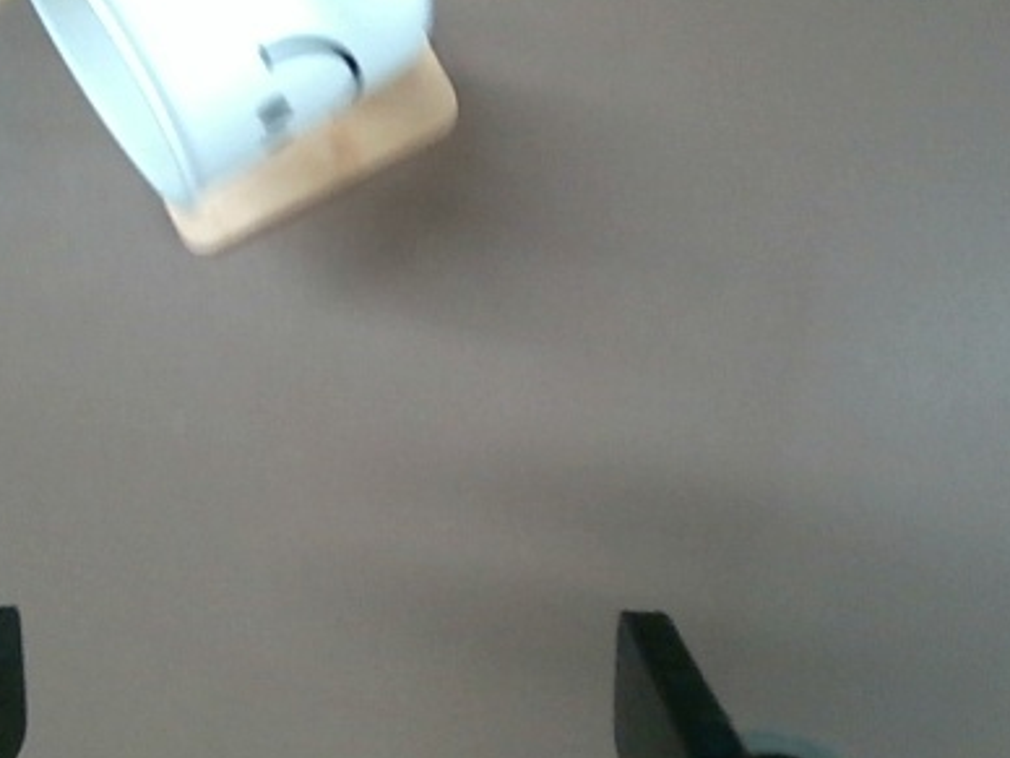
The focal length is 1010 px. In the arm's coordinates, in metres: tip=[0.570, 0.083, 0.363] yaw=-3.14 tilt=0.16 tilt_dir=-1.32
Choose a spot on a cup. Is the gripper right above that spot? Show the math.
Cup: pixel (240, 1)
Where the gripper would land: (394, 450)
Error right in the picture ≈ -0.025 m
Error up in the picture ≈ 0.136 m
Picture right, in the arm's axes = (cos(yaw), sin(yaw)) = (cos(-3.14), sin(-3.14)) = (-1.000, -0.002)
Picture up, in the arm's axes = (-sin(yaw), cos(yaw)) = (0.002, -1.000)
Move = error right × picture right + error up × picture up = -0.025 × (-1.000, -0.002) + 0.136 × (0.002, -1.000) = (0.025, -0.136) m
Target = tip + move = (0.570, 0.083) + (0.025, -0.136) = (0.595, -0.053) m
Length of the move = √(0.025² + (-0.136)²) = 0.138 m
Lined up (within 0.02 m)? 0.138 ≥ 0.02, so no
